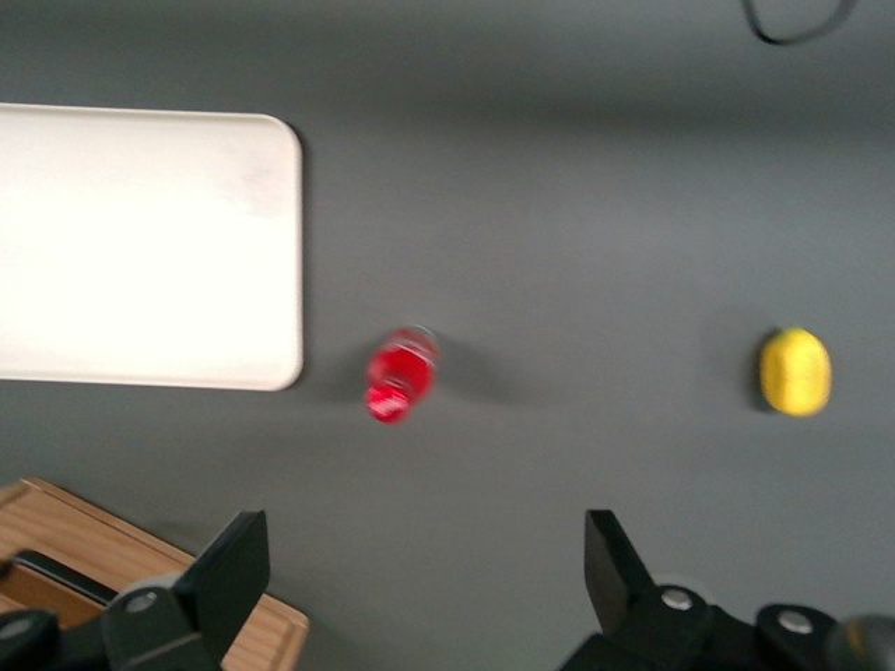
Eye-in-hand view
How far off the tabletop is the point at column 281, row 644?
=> Approx. 5.4 centimetres
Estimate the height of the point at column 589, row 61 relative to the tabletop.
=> Approx. 0.0 centimetres
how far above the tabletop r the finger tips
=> Approx. 39.9 centimetres
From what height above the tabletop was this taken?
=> Approx. 54.3 centimetres
